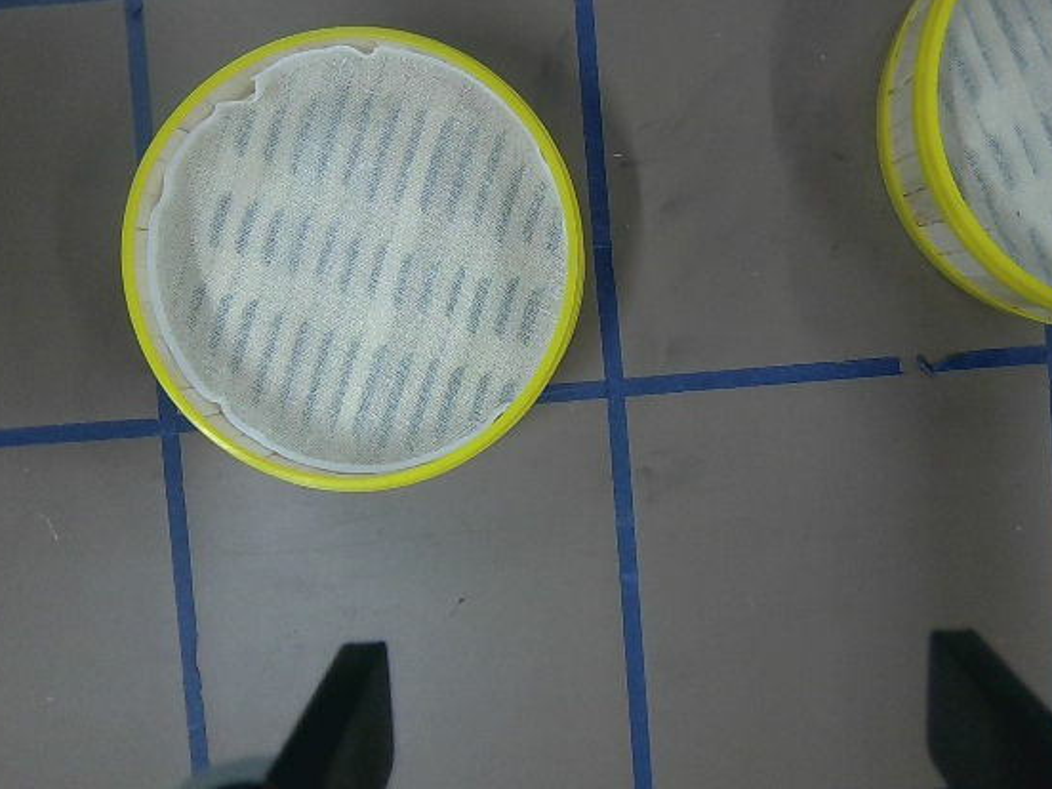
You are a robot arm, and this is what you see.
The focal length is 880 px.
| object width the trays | 0.217 m |
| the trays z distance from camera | 0.444 m |
